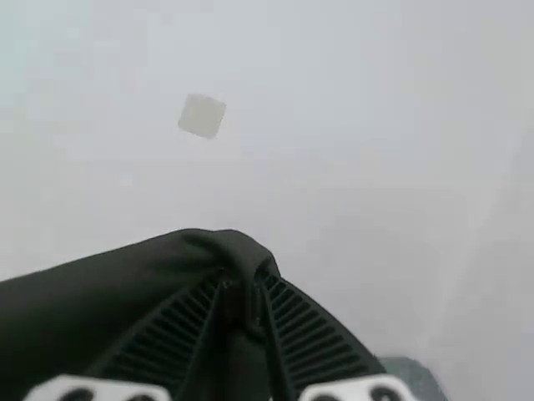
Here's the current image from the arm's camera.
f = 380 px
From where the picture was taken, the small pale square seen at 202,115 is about 55 cm away.
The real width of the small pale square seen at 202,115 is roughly 6 cm.
